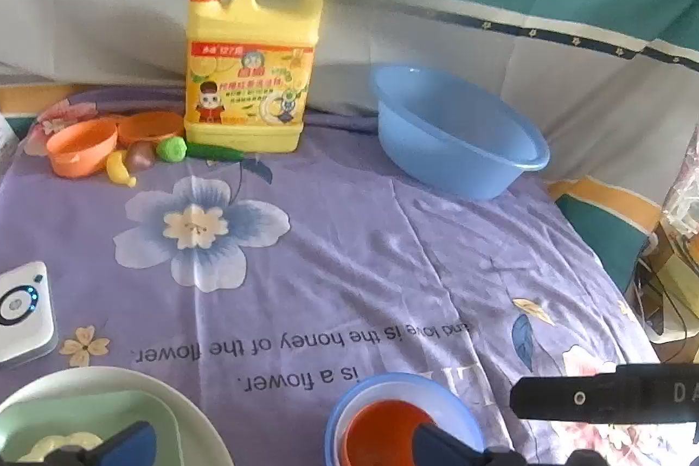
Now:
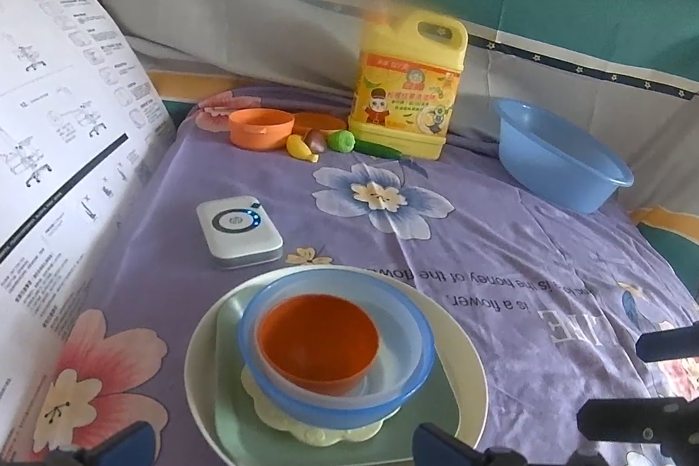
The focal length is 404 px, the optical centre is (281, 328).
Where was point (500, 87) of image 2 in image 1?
[385, 50]
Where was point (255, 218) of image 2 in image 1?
[33, 300]
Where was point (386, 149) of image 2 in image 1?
[224, 151]
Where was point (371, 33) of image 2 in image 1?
[193, 17]
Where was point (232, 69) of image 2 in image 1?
[63, 78]
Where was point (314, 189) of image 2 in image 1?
[119, 230]
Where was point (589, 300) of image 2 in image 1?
[459, 342]
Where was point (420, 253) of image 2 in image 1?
[220, 312]
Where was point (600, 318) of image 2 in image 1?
[471, 368]
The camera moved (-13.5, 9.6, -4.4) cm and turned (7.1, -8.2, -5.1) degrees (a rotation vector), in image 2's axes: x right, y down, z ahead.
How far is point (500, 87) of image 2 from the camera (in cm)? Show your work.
In image 1: (385, 50)
Lens distortion: too large to triangulate
Depth ≈ 56.7 cm
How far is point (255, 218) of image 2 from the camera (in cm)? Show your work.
In image 1: (33, 300)
Lens distortion: too large to triangulate
Depth ≈ 35.4 cm
